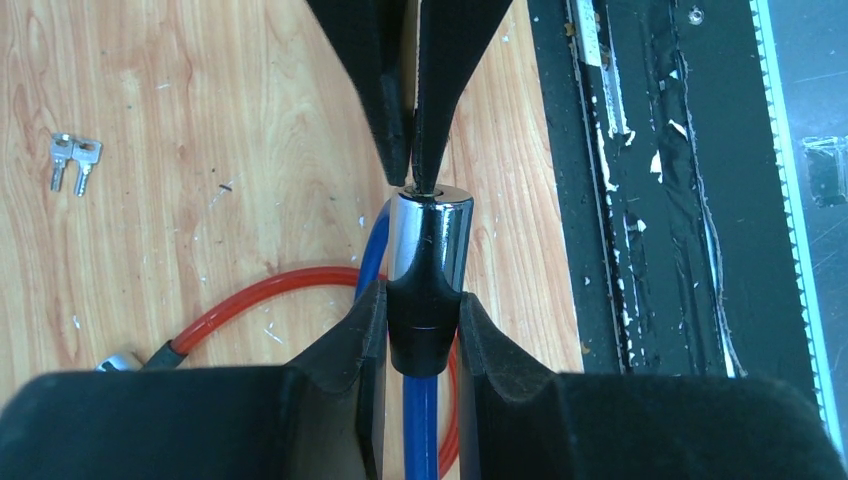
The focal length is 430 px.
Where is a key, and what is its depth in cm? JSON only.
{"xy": [86, 147], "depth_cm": 30.9}
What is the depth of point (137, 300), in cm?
30.5
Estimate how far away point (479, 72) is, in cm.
30.2
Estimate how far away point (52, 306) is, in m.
0.31
